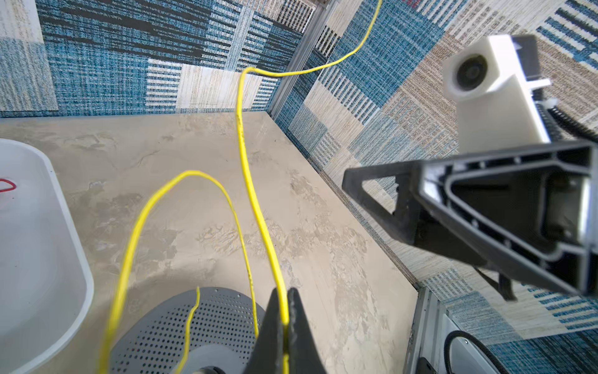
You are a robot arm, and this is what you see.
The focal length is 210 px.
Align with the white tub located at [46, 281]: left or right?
left
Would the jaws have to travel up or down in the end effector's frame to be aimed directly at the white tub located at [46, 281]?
down
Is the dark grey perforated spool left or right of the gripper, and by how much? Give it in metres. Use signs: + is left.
+0.134
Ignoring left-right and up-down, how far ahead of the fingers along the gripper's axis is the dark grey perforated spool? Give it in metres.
0.053
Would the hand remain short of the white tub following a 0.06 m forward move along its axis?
Yes
